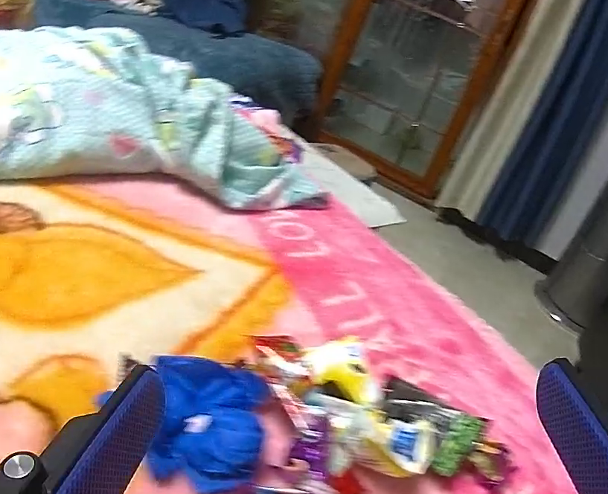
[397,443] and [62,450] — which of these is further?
[397,443]

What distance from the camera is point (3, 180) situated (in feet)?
1.158

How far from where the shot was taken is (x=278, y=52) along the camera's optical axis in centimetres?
197.3

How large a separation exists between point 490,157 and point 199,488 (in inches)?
81.57

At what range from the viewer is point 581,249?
171.3 cm

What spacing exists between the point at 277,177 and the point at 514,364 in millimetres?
311

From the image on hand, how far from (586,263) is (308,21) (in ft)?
6.469

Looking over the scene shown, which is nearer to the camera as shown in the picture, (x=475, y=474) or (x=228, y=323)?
(x=475, y=474)

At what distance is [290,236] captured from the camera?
450mm

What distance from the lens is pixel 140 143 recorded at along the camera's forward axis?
1.399ft

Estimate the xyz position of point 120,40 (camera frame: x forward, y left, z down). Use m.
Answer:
(0.488, 0.228, -0.249)

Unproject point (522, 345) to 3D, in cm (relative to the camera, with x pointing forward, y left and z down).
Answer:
(151.0, -79.2, 36.3)

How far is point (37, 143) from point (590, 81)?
2.083m

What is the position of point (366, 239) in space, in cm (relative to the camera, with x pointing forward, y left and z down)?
(49.8, -6.8, -0.8)

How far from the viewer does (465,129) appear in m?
2.222

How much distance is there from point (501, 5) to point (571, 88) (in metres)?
0.688

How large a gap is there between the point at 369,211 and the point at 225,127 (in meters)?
0.542

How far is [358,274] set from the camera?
0.434m

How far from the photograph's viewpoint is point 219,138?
0.449m

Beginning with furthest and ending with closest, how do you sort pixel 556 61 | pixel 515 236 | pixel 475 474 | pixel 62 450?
1. pixel 515 236
2. pixel 556 61
3. pixel 475 474
4. pixel 62 450

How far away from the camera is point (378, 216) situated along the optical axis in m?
0.951

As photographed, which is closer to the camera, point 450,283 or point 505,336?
point 505,336

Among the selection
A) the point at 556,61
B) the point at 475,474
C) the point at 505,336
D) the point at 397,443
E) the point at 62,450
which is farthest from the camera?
the point at 556,61
